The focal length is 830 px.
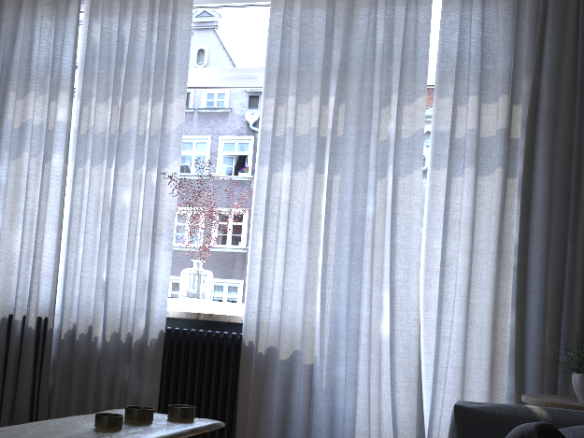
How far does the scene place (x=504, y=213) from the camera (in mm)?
3931

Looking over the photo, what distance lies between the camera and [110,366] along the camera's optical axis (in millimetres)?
4375

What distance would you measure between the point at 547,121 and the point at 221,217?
1.84 metres

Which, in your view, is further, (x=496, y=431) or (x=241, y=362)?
(x=241, y=362)

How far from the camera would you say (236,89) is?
485 cm

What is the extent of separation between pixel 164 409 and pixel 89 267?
2.87 feet

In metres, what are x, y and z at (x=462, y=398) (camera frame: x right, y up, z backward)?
(0.80, -0.84, -3.86)

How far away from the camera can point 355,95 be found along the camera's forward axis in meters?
4.25

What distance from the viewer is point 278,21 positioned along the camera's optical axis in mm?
4420

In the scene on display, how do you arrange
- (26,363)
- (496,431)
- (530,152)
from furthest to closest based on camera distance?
1. (26,363)
2. (530,152)
3. (496,431)

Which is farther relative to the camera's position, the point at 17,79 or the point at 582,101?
the point at 17,79

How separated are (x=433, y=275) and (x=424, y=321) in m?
0.23

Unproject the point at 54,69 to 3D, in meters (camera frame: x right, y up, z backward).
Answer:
(-1.34, 0.84, -4.71)

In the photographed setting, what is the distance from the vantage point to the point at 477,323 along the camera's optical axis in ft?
12.8

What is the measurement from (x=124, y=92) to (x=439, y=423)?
240 centimetres

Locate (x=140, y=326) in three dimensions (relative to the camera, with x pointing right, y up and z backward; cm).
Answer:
(-81, -57, -436)

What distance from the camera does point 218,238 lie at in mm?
4753

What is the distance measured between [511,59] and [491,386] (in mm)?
1562

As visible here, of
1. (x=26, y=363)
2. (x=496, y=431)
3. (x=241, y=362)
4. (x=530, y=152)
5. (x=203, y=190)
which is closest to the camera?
(x=496, y=431)

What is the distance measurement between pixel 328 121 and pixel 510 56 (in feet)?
3.05

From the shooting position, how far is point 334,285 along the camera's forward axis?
161 inches

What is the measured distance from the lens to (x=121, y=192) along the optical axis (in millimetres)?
4489

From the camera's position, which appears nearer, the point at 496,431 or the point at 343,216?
the point at 496,431
